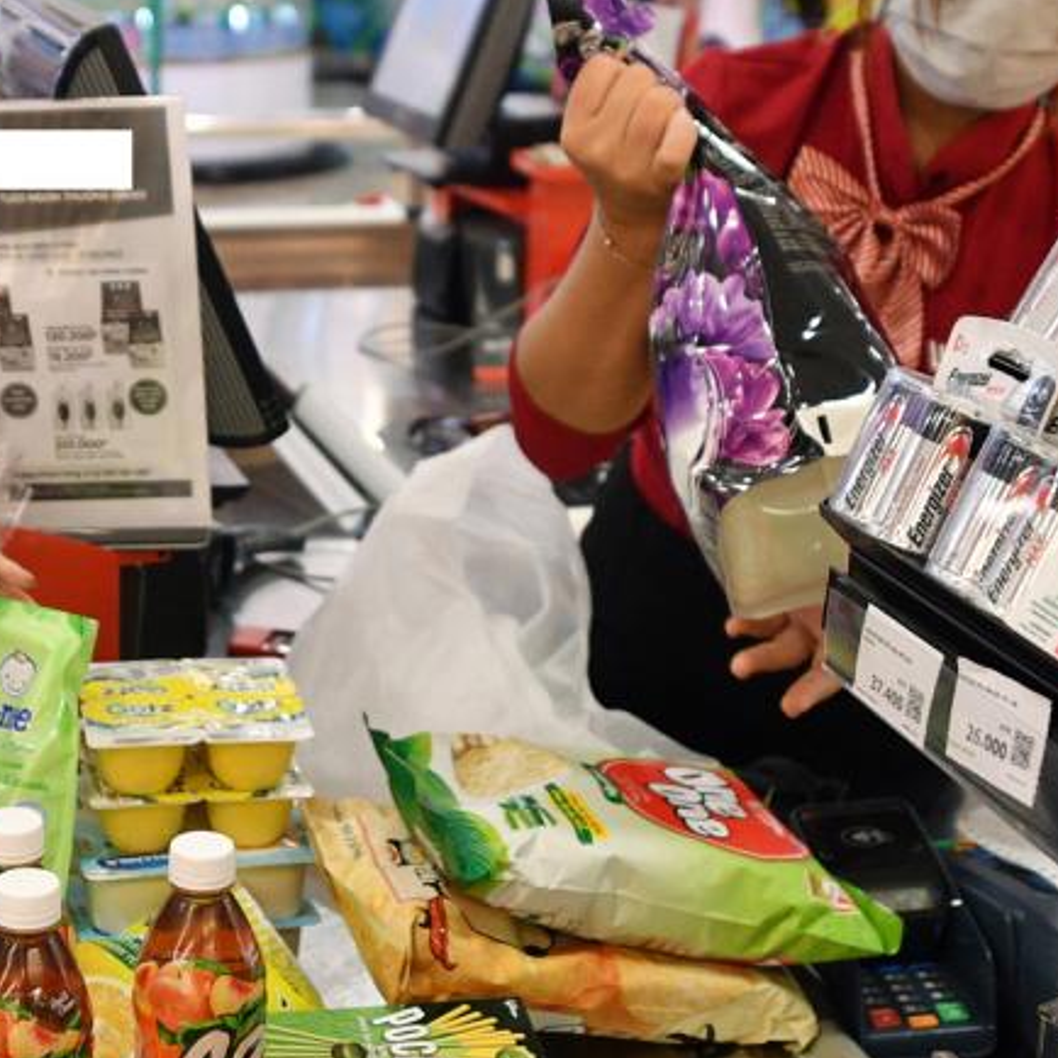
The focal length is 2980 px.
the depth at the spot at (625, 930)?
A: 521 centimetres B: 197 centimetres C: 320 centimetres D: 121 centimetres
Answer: D
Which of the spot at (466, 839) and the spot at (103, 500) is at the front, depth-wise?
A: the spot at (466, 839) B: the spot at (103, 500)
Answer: A
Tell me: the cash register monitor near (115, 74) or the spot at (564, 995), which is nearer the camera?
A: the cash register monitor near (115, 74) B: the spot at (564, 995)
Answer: B
